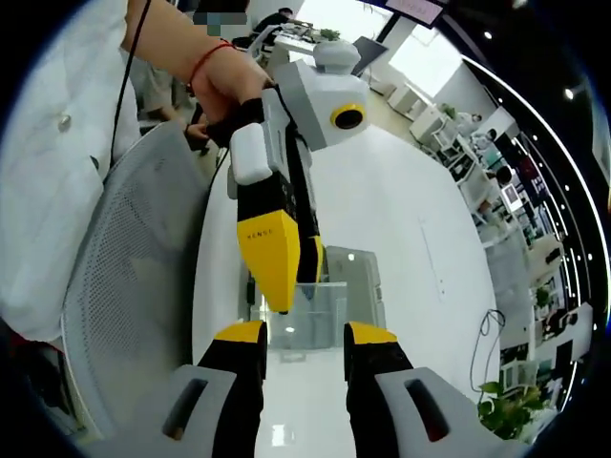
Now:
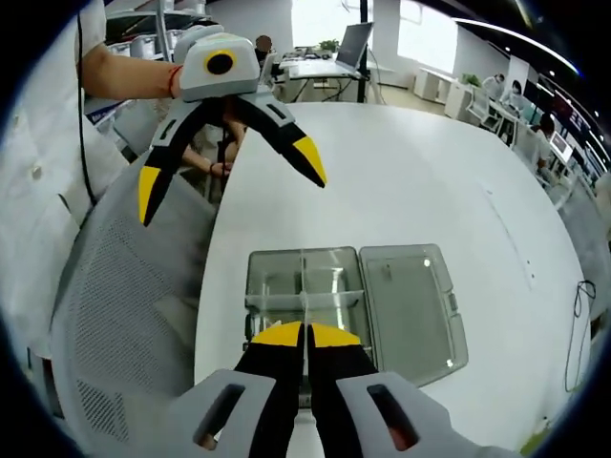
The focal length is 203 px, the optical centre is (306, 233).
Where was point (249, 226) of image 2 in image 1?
hidden
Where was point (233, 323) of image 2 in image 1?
[224, 288]
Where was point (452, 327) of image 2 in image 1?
[377, 310]
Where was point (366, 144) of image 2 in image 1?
[337, 155]
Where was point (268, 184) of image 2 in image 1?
hidden
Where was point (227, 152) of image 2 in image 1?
[206, 116]
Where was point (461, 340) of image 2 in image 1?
[382, 319]
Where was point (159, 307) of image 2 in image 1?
[158, 271]
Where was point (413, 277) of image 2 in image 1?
[355, 271]
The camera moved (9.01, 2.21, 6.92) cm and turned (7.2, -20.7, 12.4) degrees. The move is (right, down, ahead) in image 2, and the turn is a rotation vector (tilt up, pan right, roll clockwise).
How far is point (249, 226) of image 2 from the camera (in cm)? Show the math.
In image 1: hidden, so can't triangulate
Estimated depth ~ 29.4 cm
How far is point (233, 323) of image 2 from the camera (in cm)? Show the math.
In image 1: (224, 288)
Lens distortion: too large to triangulate
Estimated depth ~ 21.0 cm
